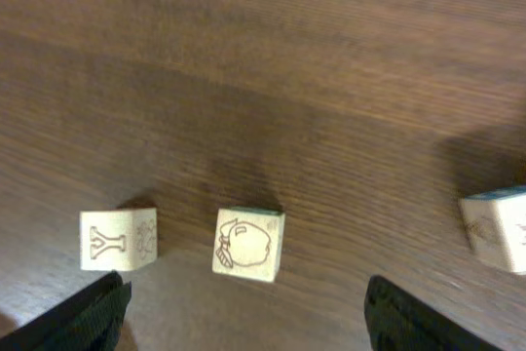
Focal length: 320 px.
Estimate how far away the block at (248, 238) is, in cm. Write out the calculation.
Physical size: about 3.1 cm
Endpoints: (244, 277), (252, 209)
Size in pixels = sqrt((252 - 244)^2 + (277 - 209)^2) = 68 px
Depth = focal length * physical size / size in pixels = 320 * 3.1 / 68 = 14.6 cm
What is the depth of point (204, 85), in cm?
18.7
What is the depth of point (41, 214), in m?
0.206
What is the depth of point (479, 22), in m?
0.159
